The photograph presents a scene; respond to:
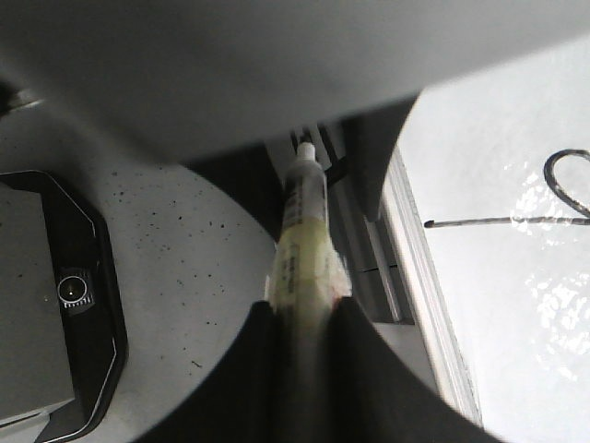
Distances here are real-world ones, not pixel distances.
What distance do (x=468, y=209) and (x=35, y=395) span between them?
2.155 ft

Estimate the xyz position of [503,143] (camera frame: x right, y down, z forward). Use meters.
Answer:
(0.121, -0.040, 0.268)

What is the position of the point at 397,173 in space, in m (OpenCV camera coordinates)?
(0.066, -0.025, 0.301)

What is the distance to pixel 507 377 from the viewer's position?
0.27m

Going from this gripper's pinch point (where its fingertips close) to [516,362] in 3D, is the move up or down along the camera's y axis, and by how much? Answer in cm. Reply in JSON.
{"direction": "down", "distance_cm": 5.7}

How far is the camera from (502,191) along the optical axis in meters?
0.27

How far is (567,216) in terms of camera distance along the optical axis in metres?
0.25

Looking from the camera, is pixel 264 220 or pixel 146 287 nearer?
pixel 264 220

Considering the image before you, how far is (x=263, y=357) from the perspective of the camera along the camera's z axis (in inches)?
3.36

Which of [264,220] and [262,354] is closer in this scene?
[262,354]

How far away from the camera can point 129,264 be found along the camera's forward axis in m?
1.02

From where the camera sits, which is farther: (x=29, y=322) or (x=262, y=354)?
(x=29, y=322)

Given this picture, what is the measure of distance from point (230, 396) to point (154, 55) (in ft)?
0.17

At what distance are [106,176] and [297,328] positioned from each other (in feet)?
3.45

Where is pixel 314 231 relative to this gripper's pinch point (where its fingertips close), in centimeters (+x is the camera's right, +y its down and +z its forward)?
(0.4, -2.6, 1.2)

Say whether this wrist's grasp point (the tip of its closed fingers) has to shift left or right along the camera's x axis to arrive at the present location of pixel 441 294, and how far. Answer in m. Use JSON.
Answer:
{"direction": "right", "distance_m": 0.090}

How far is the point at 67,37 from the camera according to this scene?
0.04 meters

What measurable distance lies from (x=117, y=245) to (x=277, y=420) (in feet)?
3.36

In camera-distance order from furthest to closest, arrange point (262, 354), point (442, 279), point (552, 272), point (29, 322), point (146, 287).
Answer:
1. point (146, 287)
2. point (29, 322)
3. point (442, 279)
4. point (552, 272)
5. point (262, 354)

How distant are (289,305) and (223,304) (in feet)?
3.27

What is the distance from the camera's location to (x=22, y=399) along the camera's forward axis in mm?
615

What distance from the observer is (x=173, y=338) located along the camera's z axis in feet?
3.35

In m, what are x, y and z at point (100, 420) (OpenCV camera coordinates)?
(-0.378, 0.397, 0.867)

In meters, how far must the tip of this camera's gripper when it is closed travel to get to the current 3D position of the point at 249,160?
0.05

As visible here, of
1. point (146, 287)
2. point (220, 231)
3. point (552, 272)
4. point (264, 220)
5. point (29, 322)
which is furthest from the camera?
point (220, 231)

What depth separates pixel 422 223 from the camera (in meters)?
0.29
